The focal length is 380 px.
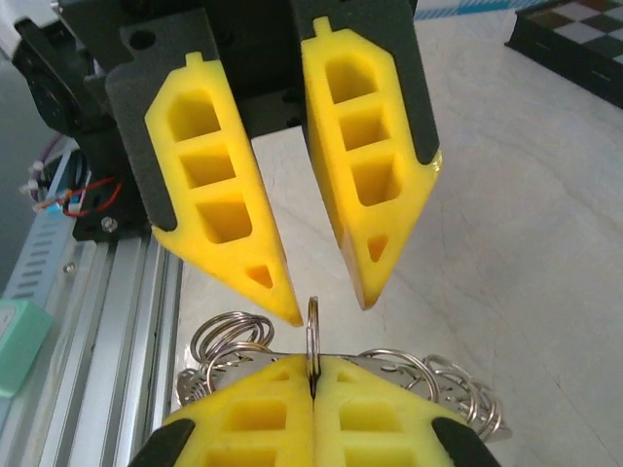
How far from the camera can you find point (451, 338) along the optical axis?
0.27 meters

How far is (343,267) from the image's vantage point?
1.025 feet

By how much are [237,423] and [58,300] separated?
30.6cm

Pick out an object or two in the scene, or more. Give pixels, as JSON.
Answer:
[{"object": "keyring", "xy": [312, 326]}]

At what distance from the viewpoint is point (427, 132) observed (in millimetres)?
88

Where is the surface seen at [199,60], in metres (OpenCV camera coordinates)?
(-0.025, -0.040, 0.087)

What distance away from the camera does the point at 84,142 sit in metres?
0.34

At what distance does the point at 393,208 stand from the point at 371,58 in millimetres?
35

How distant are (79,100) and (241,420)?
30.8cm

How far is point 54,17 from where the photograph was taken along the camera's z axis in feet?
0.91

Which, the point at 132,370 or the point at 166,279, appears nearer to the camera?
the point at 132,370

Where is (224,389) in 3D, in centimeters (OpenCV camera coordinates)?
(-1.6, 3.0, 7.5)

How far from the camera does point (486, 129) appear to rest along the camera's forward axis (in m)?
0.41

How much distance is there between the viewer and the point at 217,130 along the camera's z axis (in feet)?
0.31

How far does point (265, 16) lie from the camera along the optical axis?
9.8cm

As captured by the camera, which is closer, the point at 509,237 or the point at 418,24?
the point at 509,237

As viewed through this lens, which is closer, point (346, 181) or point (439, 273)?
point (346, 181)

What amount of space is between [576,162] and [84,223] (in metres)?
0.47
